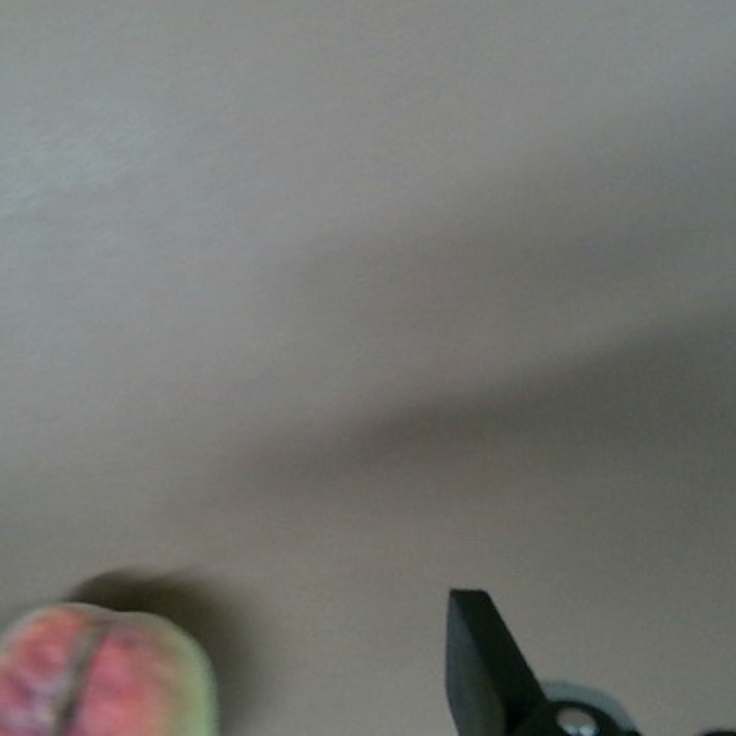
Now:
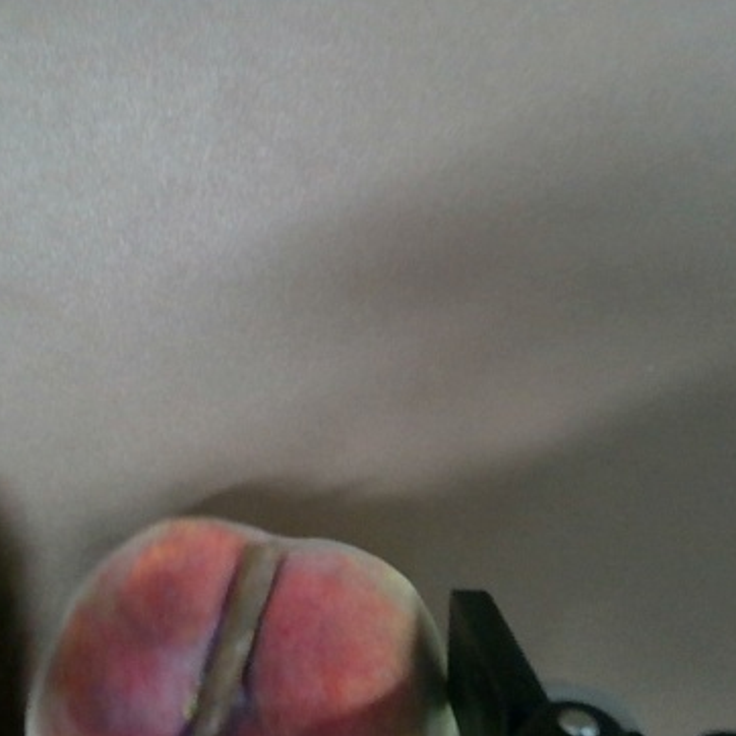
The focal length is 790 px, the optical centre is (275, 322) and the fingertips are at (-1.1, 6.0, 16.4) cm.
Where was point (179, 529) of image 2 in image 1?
[54, 615]
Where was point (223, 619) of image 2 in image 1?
[70, 669]
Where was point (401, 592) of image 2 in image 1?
[176, 659]
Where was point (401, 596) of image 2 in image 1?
[175, 661]
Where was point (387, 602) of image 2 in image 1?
[165, 665]
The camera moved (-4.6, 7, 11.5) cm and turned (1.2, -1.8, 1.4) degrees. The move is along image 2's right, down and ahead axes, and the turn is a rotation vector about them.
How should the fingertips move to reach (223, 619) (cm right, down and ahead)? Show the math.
In image 1: (70, 669)
Lens distortion: small
Without the rotation = (70, 669) rotated by (-1.2, 1.8, -1.4) degrees = (103, 691)
Disparity in x = 103 - 223 = -120 px
Pixels from centre = 103 - 275 = -172 px
Depth = (focal length × move right - pixels from centre × move ahead) / disparity = (790 × (-4.6) - (-172) × 11.5) / (-120) = (-3634 - (-1978)) / (-120) = -1656 / (-120) = 13.8 cm
Right of the camera = (x - centre x) × depth / focal length = (223 - 275) × 13.8 / 790 = -0.9 cm
Down from the camera = (y - centre y) × depth / focal length = (619 - 322) × 13.8 / 790 = 5.2 cm
Offset = (right, down, depth) - fingertips = (-0.9, 5.2, 13.8) - (-1.1, 6.0, 16.4) = (0.2, -0.8, -2.6) cm
Would closing now pinch that exact spot? maybe
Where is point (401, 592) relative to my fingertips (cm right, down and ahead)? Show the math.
In image 1: (176, 659)
Lens distortion: small
Without the rotation = (176, 659) rotated by (-1.2, 1.8, -1.4) degrees = (209, 680)
Disparity in x = 209 - 401 = -192 px
Pixels from centre = 209 - 275 = -66 px
Depth = (focal length × move right - pixels from centre × move ahead) / disparity = (790 × (-4.6) - (-66) × 11.5) / (-192) = (-3634 - (-759)) / (-192) = -2875 / (-192) = 15.0 cm
Right of the camera = (x - centre x) × depth / focal length = (401 - 275) × 15.0 / 790 = 2.4 cm
Down from the camera = (y - centre y) × depth / focal length = (592 - 322) × 15.0 / 790 = 5.1 cm
Offset = (right, down, depth) - fingertips = (2.4, 5.1, 15.0) - (-1.1, 6.0, 16.4) = (3.5, -0.9, -1.4) cm
Would closing now pinch that exact spot? maybe
